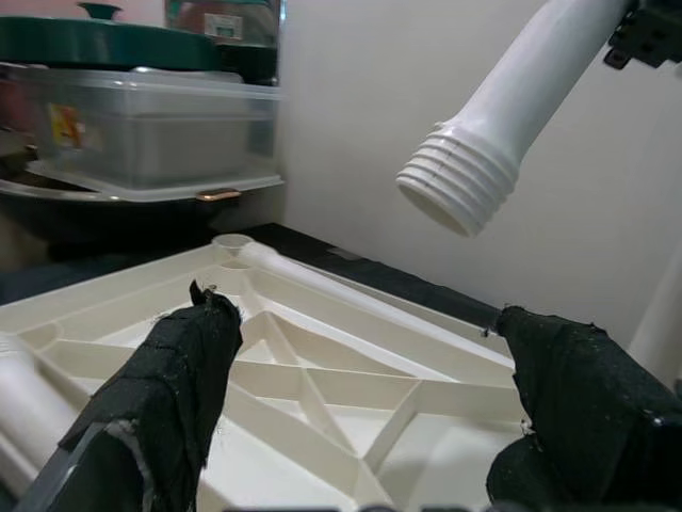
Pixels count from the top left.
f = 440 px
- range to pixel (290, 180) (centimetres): 64.8
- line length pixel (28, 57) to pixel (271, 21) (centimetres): 28.5
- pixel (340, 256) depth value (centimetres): 62.4
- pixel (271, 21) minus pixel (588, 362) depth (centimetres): 50.6
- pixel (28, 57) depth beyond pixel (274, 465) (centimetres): 20.2
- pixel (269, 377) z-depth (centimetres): 30.9
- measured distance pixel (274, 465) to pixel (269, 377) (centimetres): 6.7
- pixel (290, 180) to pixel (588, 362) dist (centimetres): 60.2
